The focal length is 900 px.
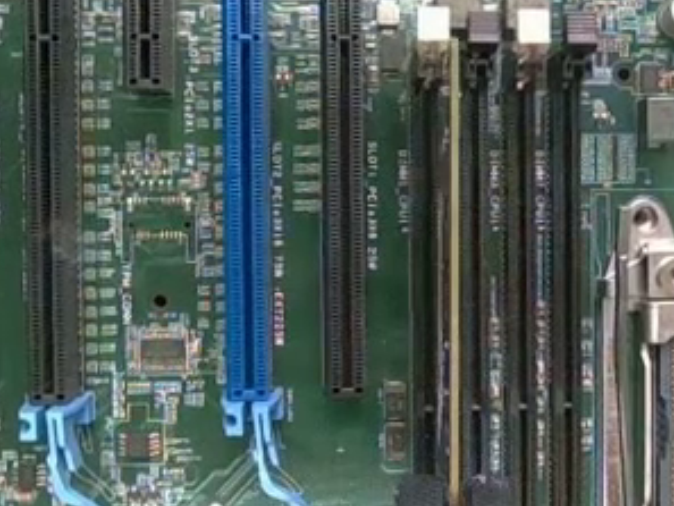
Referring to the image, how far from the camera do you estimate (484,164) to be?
7.63 inches

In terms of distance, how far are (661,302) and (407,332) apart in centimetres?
5.6

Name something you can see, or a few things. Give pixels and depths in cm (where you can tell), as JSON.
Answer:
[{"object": "ram", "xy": [455, 271]}, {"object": "motherboard", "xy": [166, 443], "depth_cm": 19.9}]

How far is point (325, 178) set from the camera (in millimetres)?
194

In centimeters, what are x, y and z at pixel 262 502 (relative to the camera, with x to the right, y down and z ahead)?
(-1.6, 5.4, 20.0)

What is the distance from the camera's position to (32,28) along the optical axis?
188 millimetres

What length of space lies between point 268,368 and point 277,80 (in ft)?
0.20

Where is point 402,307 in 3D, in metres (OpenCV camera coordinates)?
(0.015, 0.012, 0.197)

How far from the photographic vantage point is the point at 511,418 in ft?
0.65

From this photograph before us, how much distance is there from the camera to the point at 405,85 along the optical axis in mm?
194

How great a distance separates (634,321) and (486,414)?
0.04 m

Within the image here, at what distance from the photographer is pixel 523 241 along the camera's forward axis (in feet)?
0.64

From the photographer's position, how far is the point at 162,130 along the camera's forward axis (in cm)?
19.5

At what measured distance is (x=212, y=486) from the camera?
200 millimetres

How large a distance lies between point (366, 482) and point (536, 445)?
38 millimetres
